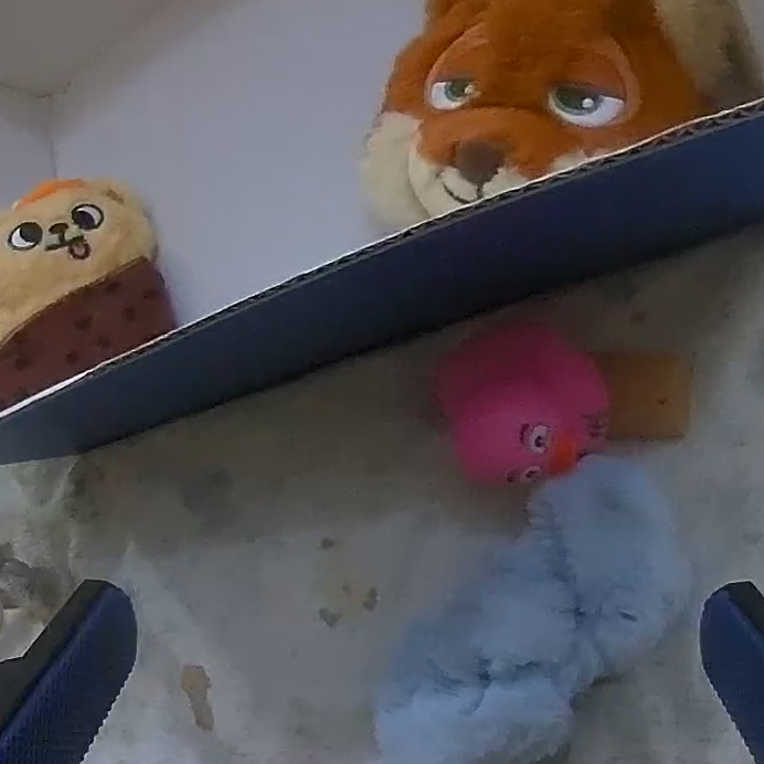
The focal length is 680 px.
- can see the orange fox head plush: yes
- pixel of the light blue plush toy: column 529, row 647
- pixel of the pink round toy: column 523, row 415
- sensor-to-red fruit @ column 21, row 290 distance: red fruit not visible
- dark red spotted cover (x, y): column 85, row 339
